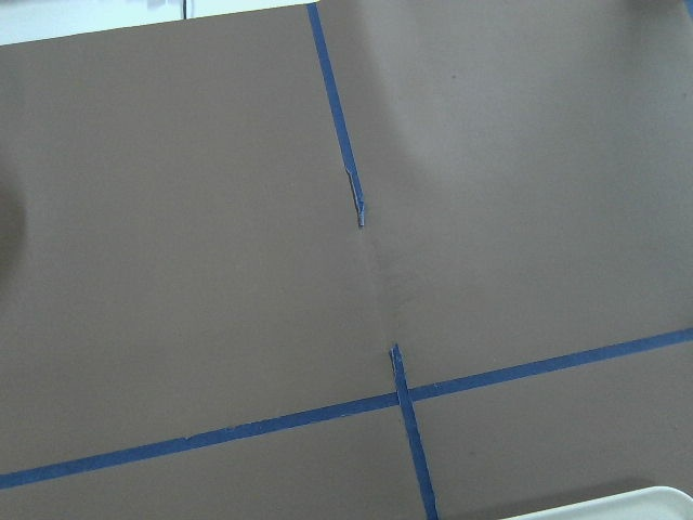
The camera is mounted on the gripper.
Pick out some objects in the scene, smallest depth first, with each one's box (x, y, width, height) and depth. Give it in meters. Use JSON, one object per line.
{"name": "blue tape strip", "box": [0, 393, 397, 96], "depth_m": 0.379}
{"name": "blue tape strip", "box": [390, 344, 49, 176], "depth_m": 0.382}
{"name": "blue tape strip", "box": [410, 328, 283, 73], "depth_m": 0.407}

